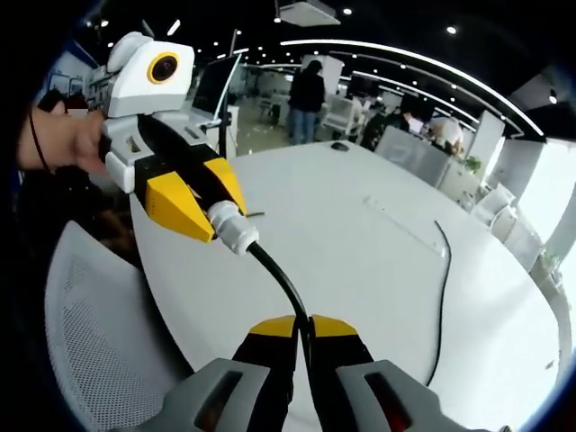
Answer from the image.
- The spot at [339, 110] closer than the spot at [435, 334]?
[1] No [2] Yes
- [1]
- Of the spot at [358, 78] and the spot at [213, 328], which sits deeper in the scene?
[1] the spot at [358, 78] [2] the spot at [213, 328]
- [1]
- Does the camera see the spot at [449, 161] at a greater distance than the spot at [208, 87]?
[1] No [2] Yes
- [2]
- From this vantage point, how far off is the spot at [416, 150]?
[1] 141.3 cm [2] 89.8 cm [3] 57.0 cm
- [2]
